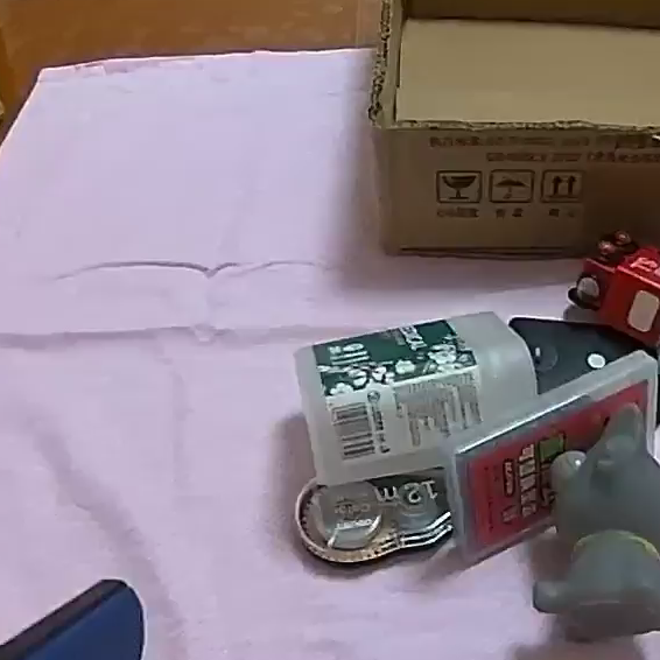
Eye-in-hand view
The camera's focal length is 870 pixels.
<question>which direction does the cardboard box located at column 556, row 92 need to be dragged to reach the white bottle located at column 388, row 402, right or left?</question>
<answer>left</answer>
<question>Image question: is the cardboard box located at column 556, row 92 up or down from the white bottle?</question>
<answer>up</answer>
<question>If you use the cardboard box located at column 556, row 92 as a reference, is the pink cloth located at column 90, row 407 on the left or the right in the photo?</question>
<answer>left</answer>
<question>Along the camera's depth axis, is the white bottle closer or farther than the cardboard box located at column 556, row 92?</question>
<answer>closer</answer>
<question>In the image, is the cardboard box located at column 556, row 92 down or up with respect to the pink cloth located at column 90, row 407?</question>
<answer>up</answer>
